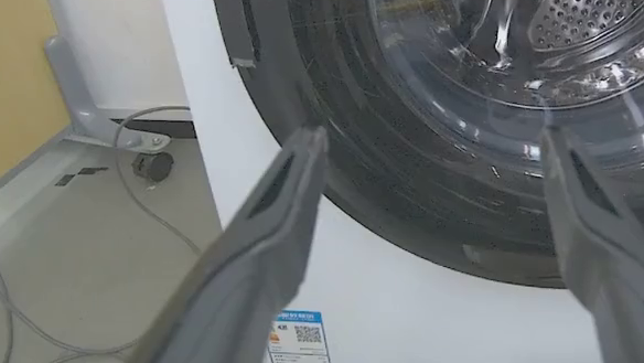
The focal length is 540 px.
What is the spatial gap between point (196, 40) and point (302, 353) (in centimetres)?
37.4

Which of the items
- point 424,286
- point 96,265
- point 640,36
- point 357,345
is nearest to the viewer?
point 640,36

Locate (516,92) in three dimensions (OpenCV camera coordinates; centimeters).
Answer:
(15.9, -7.3, 42.5)

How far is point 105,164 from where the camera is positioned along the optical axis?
1174 millimetres

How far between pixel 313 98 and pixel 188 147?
0.808 m

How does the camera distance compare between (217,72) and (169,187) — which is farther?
(169,187)

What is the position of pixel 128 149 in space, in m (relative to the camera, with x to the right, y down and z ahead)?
(-0.361, -0.066, 1.123)

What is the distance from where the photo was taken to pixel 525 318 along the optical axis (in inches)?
20.86

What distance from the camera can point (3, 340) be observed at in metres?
0.849

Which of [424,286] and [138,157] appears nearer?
[424,286]

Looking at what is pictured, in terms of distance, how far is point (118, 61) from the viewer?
1119 mm

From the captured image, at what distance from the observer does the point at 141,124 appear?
46.16 inches

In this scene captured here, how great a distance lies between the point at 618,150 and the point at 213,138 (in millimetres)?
337

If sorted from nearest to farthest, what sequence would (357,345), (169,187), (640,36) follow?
(640,36) → (357,345) → (169,187)

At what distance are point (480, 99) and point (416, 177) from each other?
0.084m

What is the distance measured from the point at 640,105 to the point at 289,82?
28.1cm

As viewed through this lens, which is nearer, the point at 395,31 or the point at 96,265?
the point at 395,31

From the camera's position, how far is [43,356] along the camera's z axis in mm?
812

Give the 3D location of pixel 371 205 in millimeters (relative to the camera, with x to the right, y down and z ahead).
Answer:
(39, 19, 443)

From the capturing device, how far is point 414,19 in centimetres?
40.1

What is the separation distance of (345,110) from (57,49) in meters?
0.833

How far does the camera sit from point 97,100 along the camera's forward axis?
1.190m

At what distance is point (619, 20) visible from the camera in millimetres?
372
